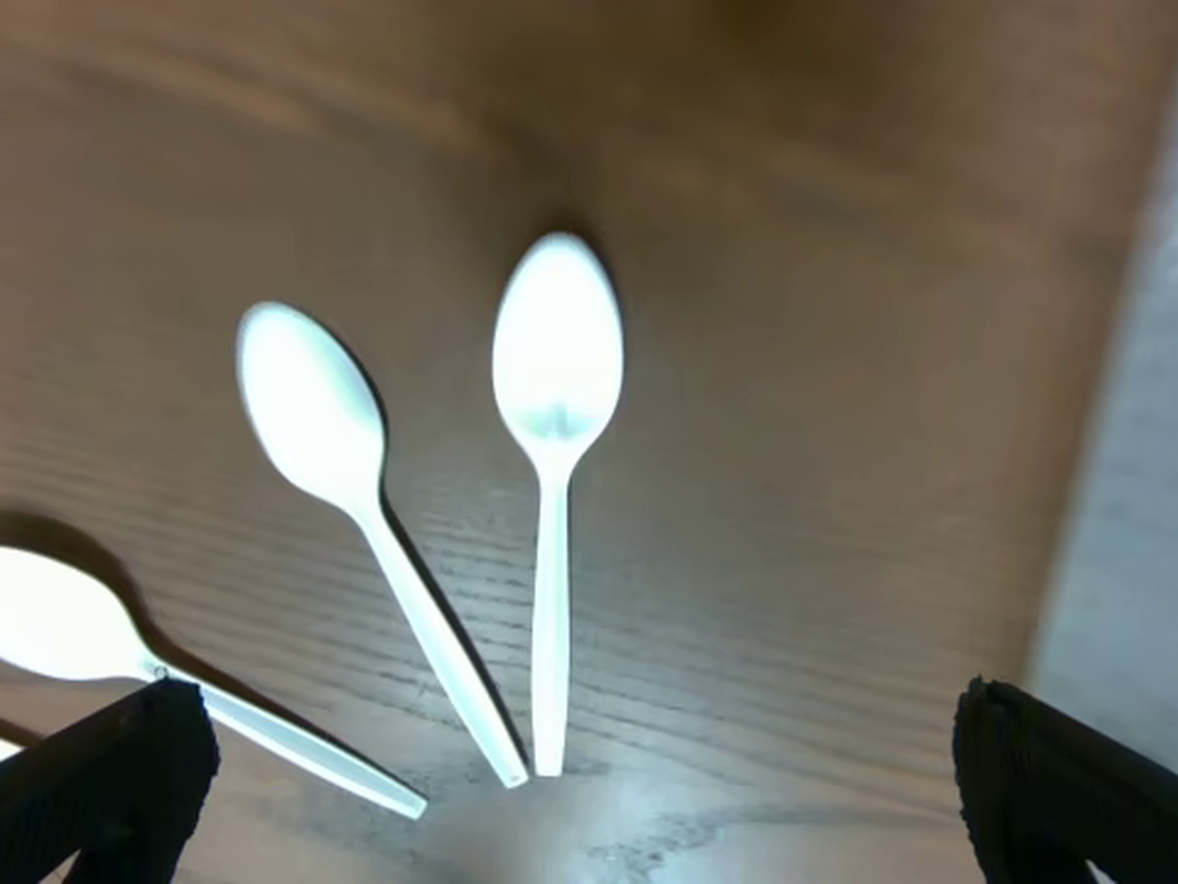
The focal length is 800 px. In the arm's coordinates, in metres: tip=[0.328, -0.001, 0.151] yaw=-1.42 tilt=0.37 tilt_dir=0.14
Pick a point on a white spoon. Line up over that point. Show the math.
White spoon: pixel (558, 322)
Spot straight below the gripper: (568, 511)
Offset right in the picture ≈ -0.003 m
Offset up in the picture ≈ 0.057 m
Picture right, in the arm's axes = (cos(yaw), sin(yaw)) = (cos(-1.42), sin(-1.42)) = (0.150, -0.989)
Picture up, in the arm's axes = (-sin(yaw), cos(yaw)) = (0.989, 0.150)
Move = offset right × picture right + offset up × picture up = -0.003 × (0.150, -0.989) + 0.057 × (0.989, 0.150) = (0.056, 0.012) m
Target = tip + move = (0.328, -0.001) + (0.056, 0.012) = (0.384, 0.011) m
Length of the move = √(0.056² + 0.012²) = 0.057 m
Already lined up (within 0.02 m)? 0.057 ≥ 0.02, so no
